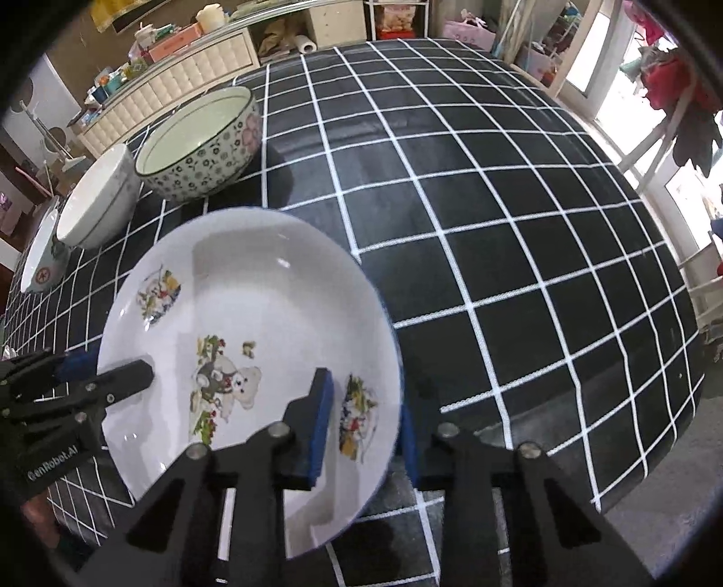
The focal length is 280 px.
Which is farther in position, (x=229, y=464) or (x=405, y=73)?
(x=405, y=73)

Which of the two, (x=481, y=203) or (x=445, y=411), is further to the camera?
(x=481, y=203)

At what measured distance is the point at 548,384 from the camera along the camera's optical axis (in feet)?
0.40

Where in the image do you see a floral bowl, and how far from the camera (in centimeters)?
(204, 145), 12.9 centimeters

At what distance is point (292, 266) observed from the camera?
136 millimetres

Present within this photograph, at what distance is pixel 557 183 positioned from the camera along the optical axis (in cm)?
16.6

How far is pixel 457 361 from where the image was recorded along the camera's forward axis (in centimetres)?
13.3

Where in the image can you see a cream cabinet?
[181,77]

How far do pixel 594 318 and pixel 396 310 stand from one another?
132mm

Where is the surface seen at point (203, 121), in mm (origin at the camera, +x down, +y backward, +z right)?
(-165, -174, -141)

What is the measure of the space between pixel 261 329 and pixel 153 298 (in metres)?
0.08

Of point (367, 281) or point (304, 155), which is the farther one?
point (304, 155)

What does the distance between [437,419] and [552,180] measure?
0.21m

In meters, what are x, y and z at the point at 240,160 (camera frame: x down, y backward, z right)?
(-0.102, -0.160, -0.085)

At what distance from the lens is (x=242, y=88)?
0.15 m

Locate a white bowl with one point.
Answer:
(97, 199)

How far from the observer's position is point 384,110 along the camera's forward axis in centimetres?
20.4

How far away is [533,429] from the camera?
117 millimetres

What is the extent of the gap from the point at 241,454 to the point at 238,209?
11.8cm

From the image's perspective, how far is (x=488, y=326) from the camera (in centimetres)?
13.7
